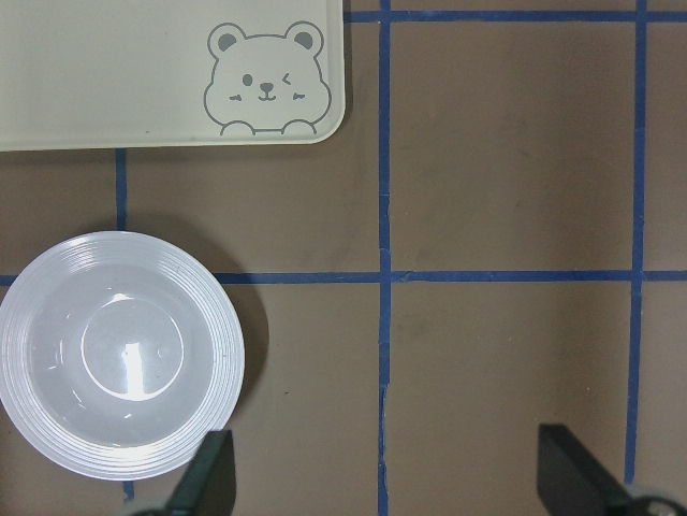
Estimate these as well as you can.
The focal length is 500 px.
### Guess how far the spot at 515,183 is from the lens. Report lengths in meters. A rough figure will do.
That's 0.47m.

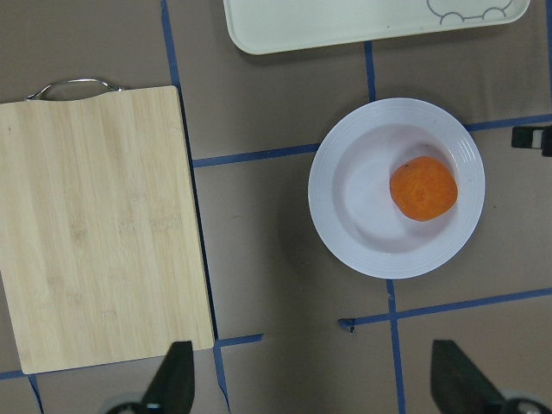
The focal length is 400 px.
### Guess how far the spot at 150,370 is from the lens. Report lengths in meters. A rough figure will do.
That's 0.53m.

